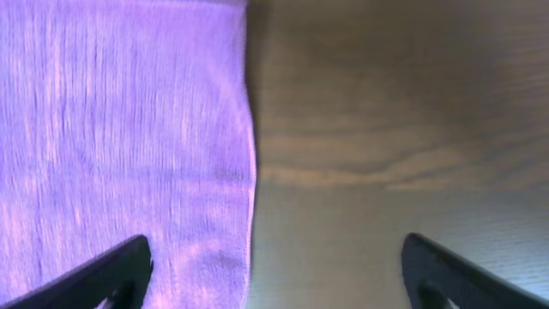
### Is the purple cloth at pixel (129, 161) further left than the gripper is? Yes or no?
yes

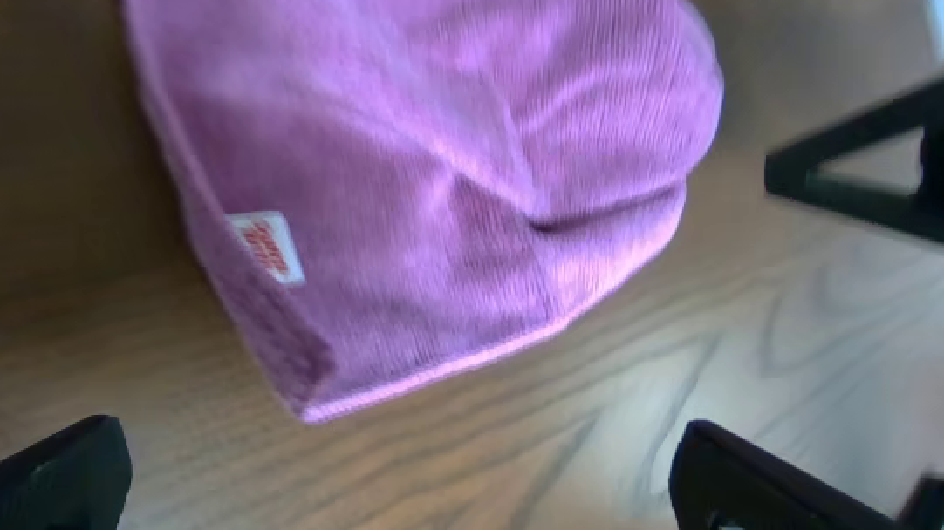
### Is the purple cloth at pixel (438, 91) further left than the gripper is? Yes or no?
no

